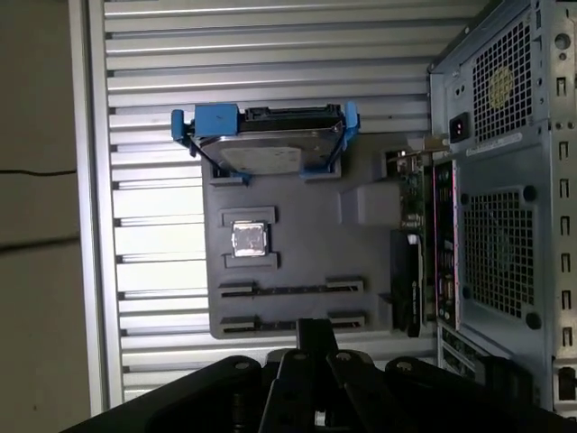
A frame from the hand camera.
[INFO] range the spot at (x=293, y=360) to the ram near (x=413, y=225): 23.1 centimeters
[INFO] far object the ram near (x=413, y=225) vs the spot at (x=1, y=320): the spot at (x=1, y=320)
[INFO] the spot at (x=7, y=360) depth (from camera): 117.8 centimeters
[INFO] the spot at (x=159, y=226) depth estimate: 37.7 centimeters
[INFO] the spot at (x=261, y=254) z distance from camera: 36.0 centimeters
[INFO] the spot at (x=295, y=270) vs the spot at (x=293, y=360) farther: the spot at (x=295, y=270)
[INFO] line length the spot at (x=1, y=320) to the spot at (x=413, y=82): 143.2 centimeters
